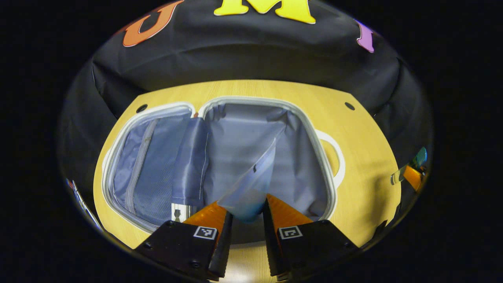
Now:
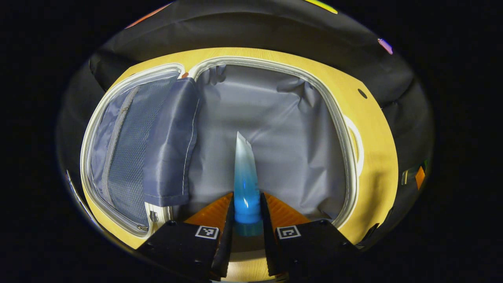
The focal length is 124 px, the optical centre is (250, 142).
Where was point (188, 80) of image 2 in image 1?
[199, 119]
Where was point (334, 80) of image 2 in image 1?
[320, 99]
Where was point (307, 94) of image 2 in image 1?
[290, 121]
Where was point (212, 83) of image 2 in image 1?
[216, 119]
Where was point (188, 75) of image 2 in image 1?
[199, 115]
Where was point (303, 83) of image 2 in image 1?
[286, 112]
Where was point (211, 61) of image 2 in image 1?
[213, 101]
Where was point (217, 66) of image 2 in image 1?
[218, 105]
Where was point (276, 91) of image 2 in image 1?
[266, 121]
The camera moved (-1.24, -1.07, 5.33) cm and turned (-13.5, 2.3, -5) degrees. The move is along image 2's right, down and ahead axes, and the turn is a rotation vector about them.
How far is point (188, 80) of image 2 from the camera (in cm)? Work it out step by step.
Same point in image 1: (199, 119)
Lens distortion: too large to triangulate
Estimated depth ≈ 11.4 cm
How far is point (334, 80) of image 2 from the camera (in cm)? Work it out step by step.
Same point in image 1: (320, 99)
Lens distortion: too large to triangulate
Estimated depth ≈ 29.5 cm
